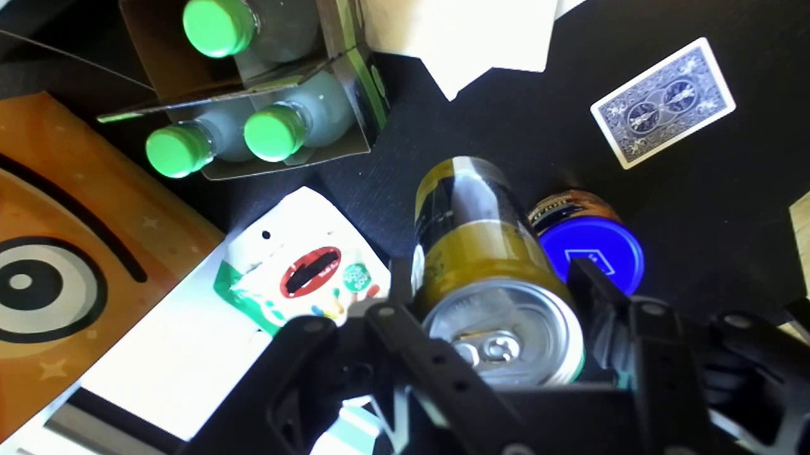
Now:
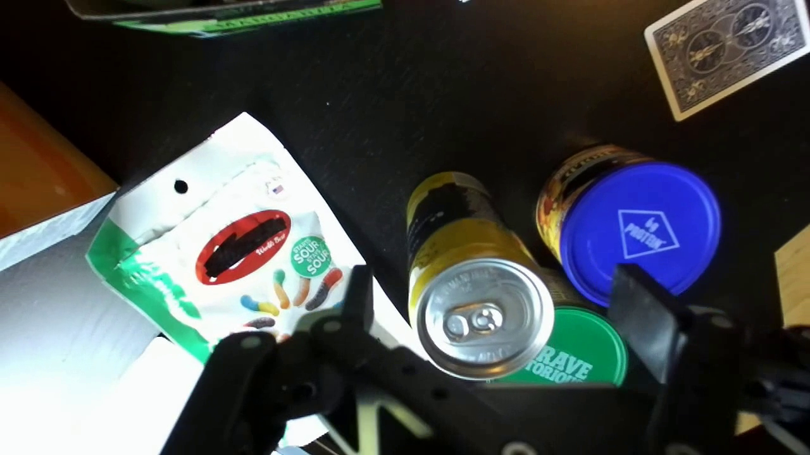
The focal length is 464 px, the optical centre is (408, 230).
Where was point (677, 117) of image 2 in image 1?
[625, 166]
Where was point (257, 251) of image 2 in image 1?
[319, 275]
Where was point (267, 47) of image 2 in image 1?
hidden
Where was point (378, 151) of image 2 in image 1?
[398, 203]
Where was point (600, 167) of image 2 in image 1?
[554, 217]
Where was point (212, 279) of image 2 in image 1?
[291, 294]
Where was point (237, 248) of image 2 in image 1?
[306, 273]
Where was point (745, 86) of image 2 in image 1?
[679, 140]
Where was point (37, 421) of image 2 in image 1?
[186, 387]
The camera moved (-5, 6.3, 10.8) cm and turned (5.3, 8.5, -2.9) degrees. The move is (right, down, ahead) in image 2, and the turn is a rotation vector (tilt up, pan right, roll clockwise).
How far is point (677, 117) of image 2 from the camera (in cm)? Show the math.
In image 1: (625, 166)
Lens distortion: small
Corrected for the turn = (625, 166) rotated by (-5.3, -8.5, 2.9) degrees = (546, 220)
Disparity in x = 546 - 677 = -131 px
Pixels from centre = 546 - 408 = 138 px
Depth = (focal length * move right - pixels from centre * move ahead) / disparity = (464 * (-5) - 138 * 10.8) / (-131) = (-2320 - 1490.4) / (-131) = -3810.4 / (-131) = 29.1 cm
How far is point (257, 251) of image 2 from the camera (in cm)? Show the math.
In image 1: (319, 275)
Lens distortion: small
Corrected for the turn = (319, 275) rotated by (-5.3, -8.5, 2.9) degrees = (240, 315)
Disparity in y = 315 - 251 = 64 px
Pixels from centre = 315 - 230 = 85 px
Depth = (focal length * move down - pixels from centre * move ahead) / disparity = (464 * 6.3 - 85 * 10.8) / 64 = (2923.2 - 918) / 64 = 2005.2 / 64 = 31.3 cm
